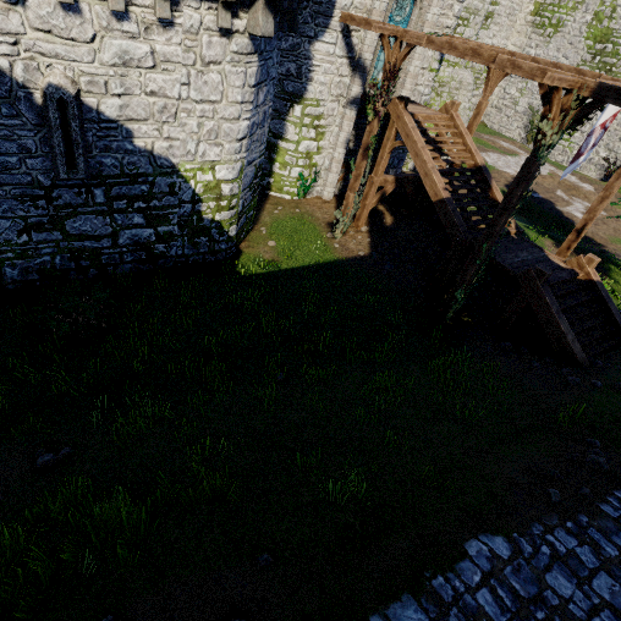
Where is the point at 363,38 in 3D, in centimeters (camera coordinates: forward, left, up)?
(1550, -209, 1109)

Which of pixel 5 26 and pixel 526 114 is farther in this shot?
pixel 526 114

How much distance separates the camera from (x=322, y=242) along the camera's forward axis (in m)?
16.8

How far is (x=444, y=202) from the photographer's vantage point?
563 inches

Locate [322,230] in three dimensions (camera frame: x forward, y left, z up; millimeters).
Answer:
(17578, -440, 3696)

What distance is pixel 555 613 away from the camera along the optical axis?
17.4ft

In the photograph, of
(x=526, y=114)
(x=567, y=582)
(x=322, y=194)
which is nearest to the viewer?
(x=567, y=582)

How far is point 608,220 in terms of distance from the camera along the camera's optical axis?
26.3 metres

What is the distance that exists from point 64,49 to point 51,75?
617 mm

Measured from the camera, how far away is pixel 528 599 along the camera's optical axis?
5.37m

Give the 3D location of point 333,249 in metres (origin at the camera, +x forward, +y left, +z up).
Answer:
(16.49, -0.87, 2.63)

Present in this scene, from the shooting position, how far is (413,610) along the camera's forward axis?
5.10m

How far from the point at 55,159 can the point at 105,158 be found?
1.18 metres

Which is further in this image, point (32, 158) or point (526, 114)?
point (526, 114)

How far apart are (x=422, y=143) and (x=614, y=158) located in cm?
2682

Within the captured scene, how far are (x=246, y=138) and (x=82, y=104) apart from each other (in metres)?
4.62

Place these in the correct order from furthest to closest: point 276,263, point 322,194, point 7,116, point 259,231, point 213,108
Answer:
point 322,194, point 259,231, point 276,263, point 213,108, point 7,116

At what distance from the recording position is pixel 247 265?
1422 cm

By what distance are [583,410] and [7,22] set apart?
1502 cm

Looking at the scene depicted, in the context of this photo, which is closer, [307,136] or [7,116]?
[7,116]

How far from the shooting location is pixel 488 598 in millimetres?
5309

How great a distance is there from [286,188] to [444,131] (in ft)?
24.1

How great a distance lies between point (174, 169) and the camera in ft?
36.0
